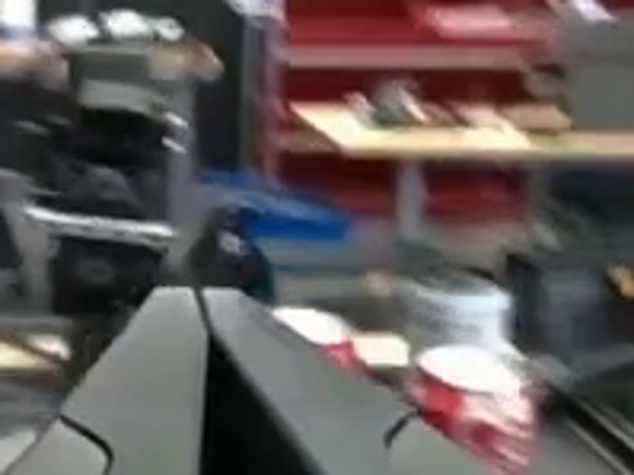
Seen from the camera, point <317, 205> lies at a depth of 312 cm.
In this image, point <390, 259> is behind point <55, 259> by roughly 223 cm.
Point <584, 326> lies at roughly 261 cm from the camera.
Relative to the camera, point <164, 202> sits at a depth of 65 cm.
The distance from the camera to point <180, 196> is 64 cm.
